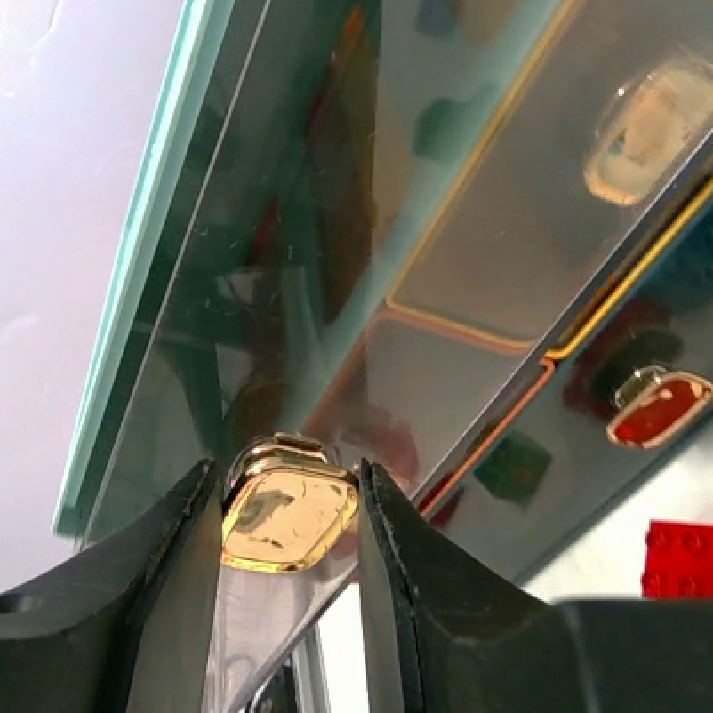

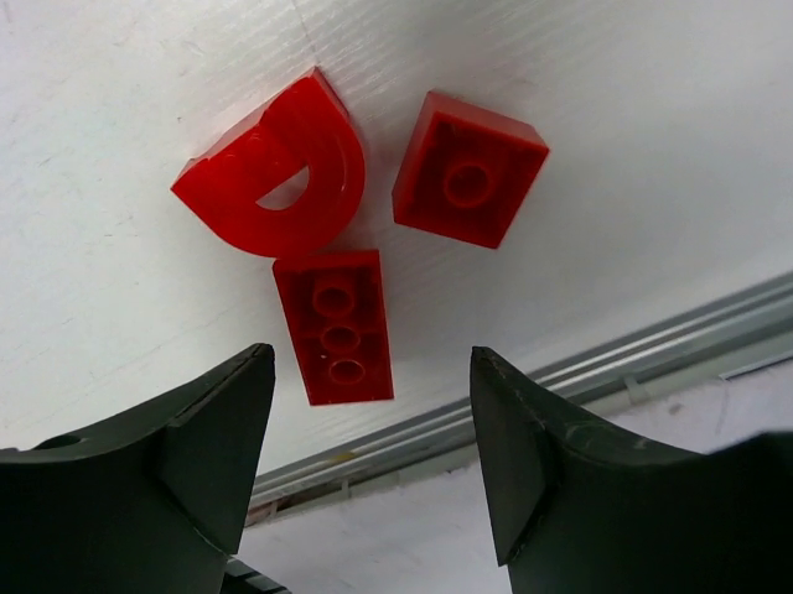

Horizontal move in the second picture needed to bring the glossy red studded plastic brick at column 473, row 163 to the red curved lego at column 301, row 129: left.
